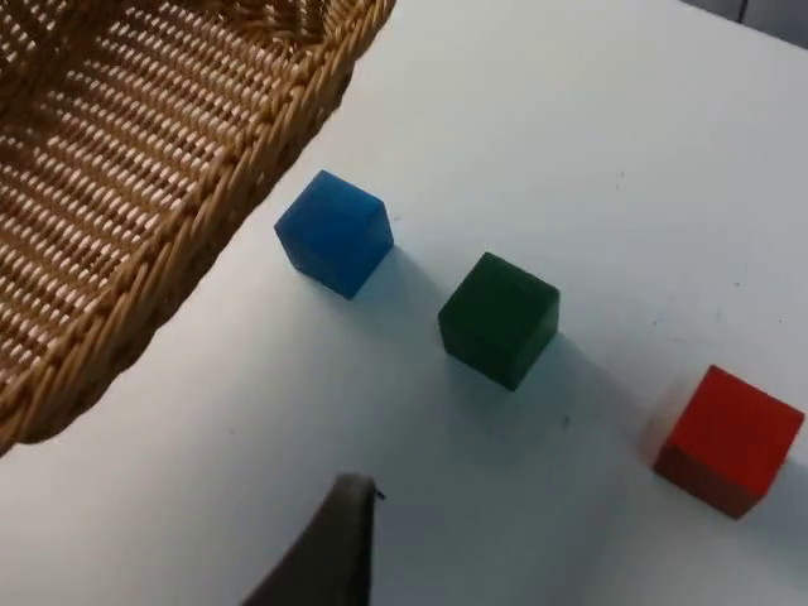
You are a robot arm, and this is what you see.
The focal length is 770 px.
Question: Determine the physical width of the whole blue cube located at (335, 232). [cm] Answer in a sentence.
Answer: The breadth of the whole blue cube located at (335, 232) is about 6.5 cm.

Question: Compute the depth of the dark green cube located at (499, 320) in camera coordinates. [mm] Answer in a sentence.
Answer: The estimated depth of the dark green cube located at (499, 320) from the camera is 403 mm.

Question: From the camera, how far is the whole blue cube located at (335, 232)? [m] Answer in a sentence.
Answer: Along the camera's viewing axis, the whole blue cube located at (335, 232) is 0.443 m out.

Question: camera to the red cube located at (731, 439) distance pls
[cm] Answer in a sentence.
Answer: Measured from the camera, the red cube located at (731, 439) is 36.3 cm away.

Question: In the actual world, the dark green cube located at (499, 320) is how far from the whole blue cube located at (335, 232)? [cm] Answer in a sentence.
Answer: The dark green cube located at (499, 320) and the whole blue cube located at (335, 232) sit about 11.0 cm from each other.

